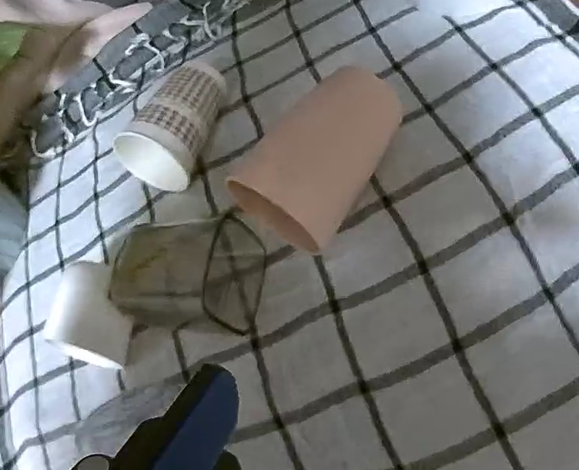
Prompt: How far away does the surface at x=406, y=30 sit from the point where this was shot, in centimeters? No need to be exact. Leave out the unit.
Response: 36

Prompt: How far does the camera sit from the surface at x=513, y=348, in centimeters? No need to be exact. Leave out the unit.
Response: 23

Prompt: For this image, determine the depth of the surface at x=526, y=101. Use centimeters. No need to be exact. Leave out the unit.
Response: 28

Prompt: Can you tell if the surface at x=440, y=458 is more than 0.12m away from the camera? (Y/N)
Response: Y.

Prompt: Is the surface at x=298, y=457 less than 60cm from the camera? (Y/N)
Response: Y.

